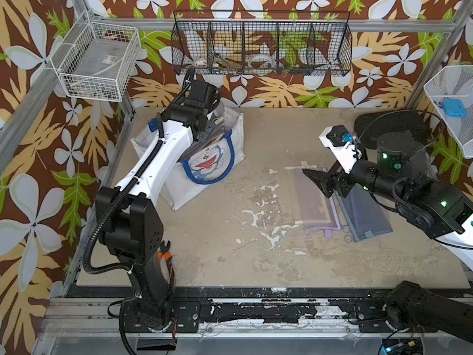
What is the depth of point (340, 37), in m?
0.971
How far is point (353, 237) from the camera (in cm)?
89.1
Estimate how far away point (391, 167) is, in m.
0.480
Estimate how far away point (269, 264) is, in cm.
84.4
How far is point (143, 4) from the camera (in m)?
0.917
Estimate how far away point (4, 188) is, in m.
0.633
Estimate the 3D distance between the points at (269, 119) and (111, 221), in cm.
83.6
